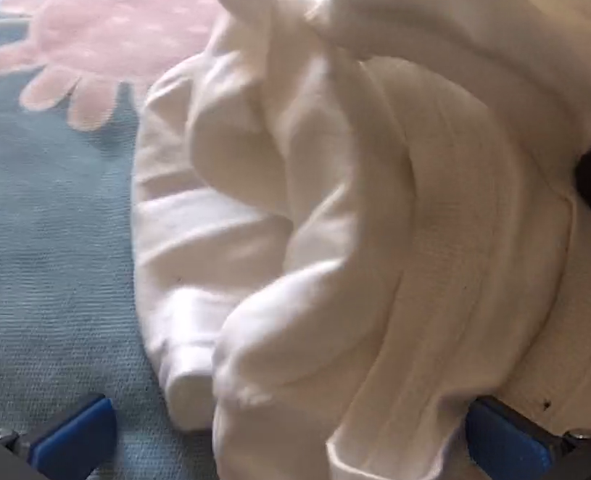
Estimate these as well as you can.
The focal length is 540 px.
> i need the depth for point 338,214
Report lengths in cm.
approximately 12.0 centimetres
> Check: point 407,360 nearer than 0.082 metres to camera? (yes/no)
no
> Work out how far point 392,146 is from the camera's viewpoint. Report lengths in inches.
approximately 5.0 inches
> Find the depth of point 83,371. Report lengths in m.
approximately 0.145 metres
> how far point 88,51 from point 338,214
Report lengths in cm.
approximately 15.1 centimetres
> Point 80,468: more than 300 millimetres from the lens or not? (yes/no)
no
